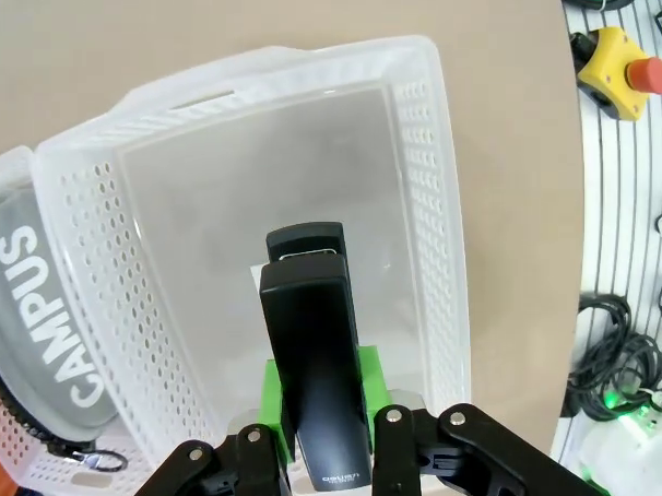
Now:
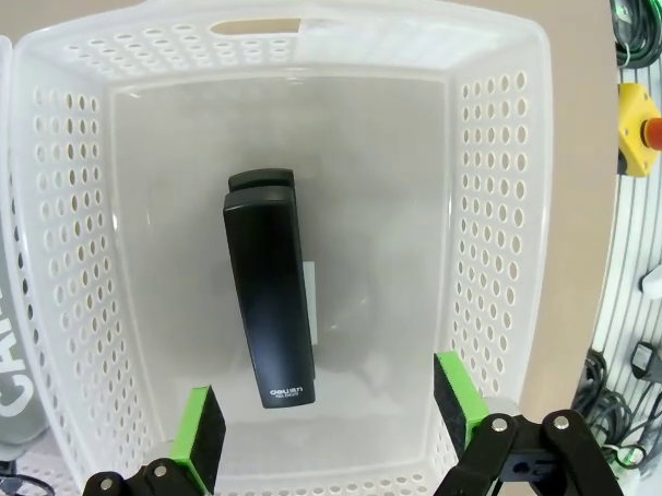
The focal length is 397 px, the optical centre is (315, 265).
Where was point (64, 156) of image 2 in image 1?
[93, 215]
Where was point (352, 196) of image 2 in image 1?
[319, 200]
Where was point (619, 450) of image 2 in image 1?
[654, 393]
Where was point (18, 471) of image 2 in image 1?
[97, 447]
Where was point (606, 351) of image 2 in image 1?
[630, 294]
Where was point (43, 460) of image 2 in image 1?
[117, 439]
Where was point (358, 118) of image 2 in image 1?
[312, 137]
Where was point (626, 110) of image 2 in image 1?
[605, 56]
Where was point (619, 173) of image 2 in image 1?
[613, 119]
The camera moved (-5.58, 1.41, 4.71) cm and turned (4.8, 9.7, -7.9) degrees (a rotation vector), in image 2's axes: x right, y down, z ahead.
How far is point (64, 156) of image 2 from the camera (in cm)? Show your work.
Match in image 1: (93, 215)
Lens distortion: too large to triangulate
Estimated depth ≈ 14.8 cm
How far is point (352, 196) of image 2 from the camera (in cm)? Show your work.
Match in image 1: (319, 200)
Lens distortion: small
With the camera's turn undone = (319, 200) rotated by (-4.8, -9.7, 7.9) degrees = (258, 230)
Shift in x = 258 − 352 = -94 px
Pixels from centre = 258 − 315 = -57 px
Depth = (focal length × move right − pixels from centre × move ahead) / shift = (397 × (-5.58) − (-57) × 4.71) / (-94) = (-2215.26 − (-268.47)) / (-94) = -1946.79 / (-94) = 20.7 cm
